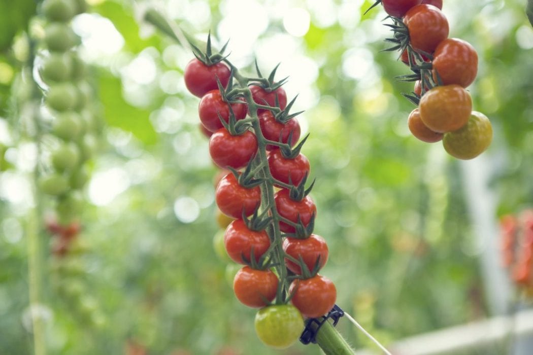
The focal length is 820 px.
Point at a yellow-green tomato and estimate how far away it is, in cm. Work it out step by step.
Location: (278, 325)
Edges: (255, 325), (303, 325)
Size in pixels = 303 - 255 = 48 px
Physical size ≈ 2.7 cm
Depth = focal length · physical size / size in pixels = 820 · 2.7 / 48 = 46.1 cm
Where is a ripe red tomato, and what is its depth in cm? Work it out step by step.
Location: (232, 148)
Edges: (209, 149), (257, 148)
Size in pixels = √((257 - 209)² + (149 - 148)²) = 48 px
Physical size ≈ 2.8 cm
Depth = focal length · physical size / size in pixels = 820 · 2.8 / 48 = 47.8 cm
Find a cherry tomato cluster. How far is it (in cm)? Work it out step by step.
Location: (254, 199)
Edges: (209, 37), (297, 337)
Size in pixels = √((297 - 209)² + (337 - 37)²) = 313 px
Physical size ≈ 18.2 cm
Depth = focal length · physical size / size in pixels = 820 · 18.2 / 313 = 47.7 cm
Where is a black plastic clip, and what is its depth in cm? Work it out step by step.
Location: (319, 323)
Edges: (300, 340), (340, 308)
Size in pixels = √((340 - 300)² + (340 - 308)²) = 51 px
Physical size ≈ 3.0 cm
Depth = focal length · physical size / size in pixels = 820 · 3.0 / 51 = 48.2 cm
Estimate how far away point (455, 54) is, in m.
0.459
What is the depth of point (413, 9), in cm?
48.0
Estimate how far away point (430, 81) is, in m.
0.473
